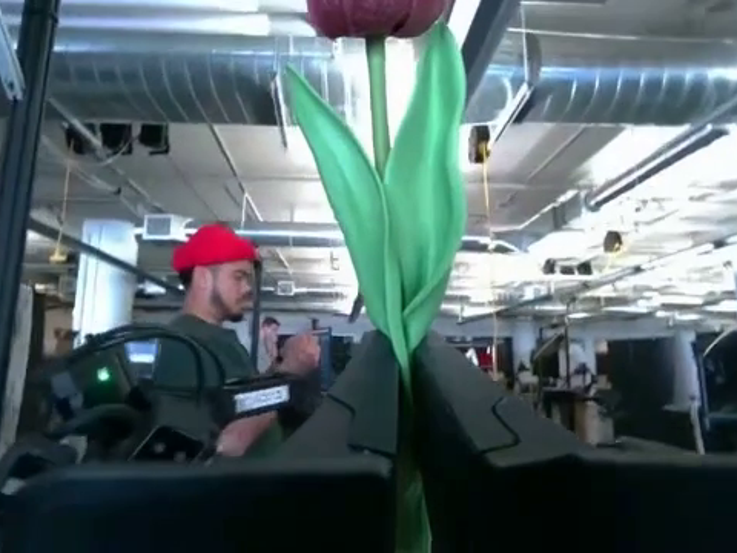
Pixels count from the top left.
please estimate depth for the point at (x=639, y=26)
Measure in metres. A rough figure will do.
2.58

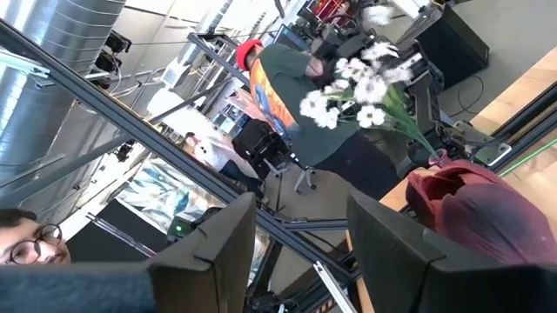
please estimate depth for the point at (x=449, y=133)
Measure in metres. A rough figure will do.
0.53

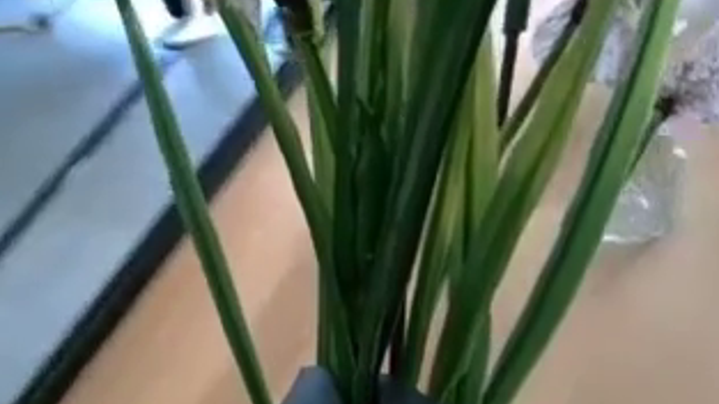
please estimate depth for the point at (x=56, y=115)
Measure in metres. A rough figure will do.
2.38

